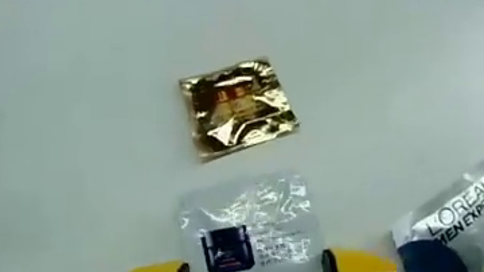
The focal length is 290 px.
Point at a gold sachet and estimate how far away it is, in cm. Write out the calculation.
Pixel: (239, 107)
Opposite edges: (192, 120), (284, 93)
Apparent size = √((284 − 192)² + (120 − 93)²) = 96 px
Physical size ≈ 6.1 cm
Distance = focal length × physical size ÷ apparent size = 290 × 6.1 ÷ 96 = 18.4 cm
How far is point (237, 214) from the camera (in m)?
0.147
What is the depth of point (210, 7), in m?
0.236
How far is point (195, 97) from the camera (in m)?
0.185
